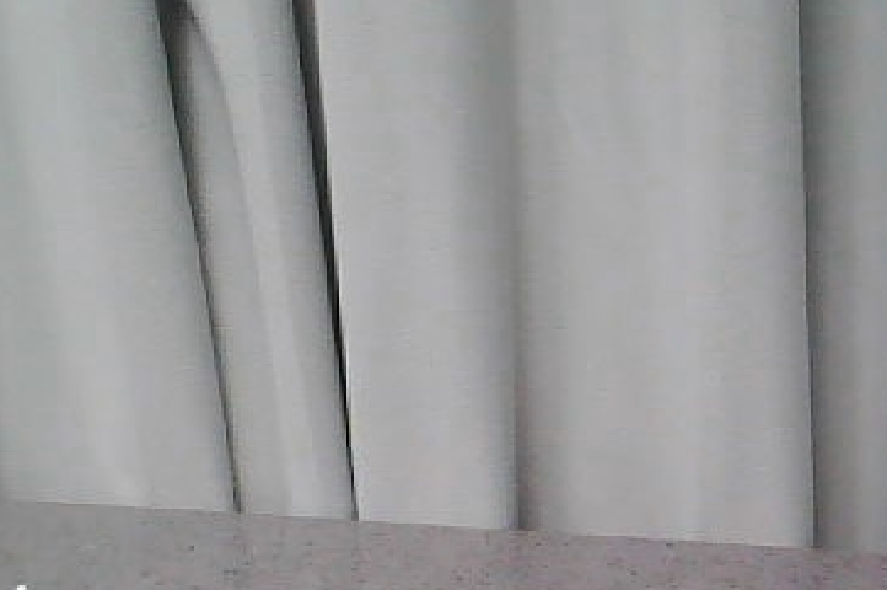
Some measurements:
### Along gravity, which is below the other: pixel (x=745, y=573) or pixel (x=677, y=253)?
pixel (x=745, y=573)

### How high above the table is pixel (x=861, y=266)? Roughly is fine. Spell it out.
one hundred fifty millimetres

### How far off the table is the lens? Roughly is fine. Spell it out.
two hundred thirty-nine millimetres

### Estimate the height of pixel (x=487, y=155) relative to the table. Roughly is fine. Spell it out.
two hundred seven millimetres

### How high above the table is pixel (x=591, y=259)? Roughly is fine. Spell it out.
one hundred fifty millimetres

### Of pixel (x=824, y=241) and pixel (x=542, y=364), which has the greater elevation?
pixel (x=824, y=241)

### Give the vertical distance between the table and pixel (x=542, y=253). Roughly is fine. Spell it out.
one hundred fifty-two millimetres

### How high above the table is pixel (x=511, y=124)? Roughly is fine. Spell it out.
two hundred twenty-two millimetres

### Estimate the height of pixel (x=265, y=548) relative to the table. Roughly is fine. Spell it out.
zero millimetres

